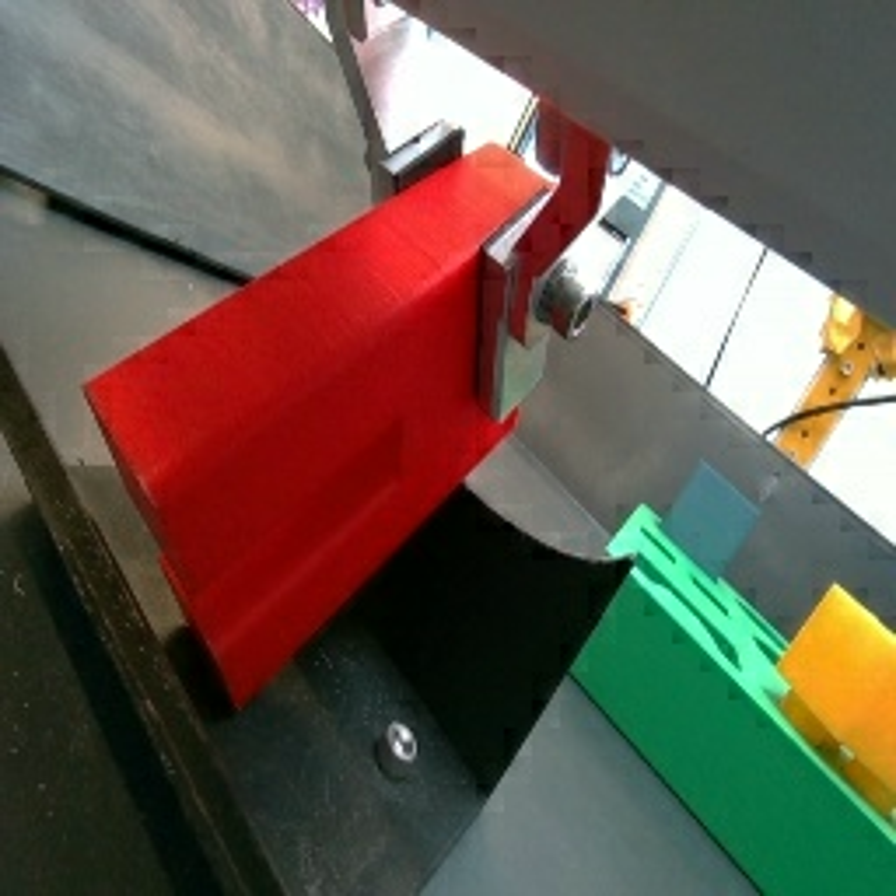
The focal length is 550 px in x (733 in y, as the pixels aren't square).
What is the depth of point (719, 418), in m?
0.54
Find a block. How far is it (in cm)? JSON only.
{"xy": [309, 449], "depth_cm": 10.1}
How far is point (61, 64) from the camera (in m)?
0.28
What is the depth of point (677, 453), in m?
0.54
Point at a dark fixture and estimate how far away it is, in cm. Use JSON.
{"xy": [449, 673], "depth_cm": 16.5}
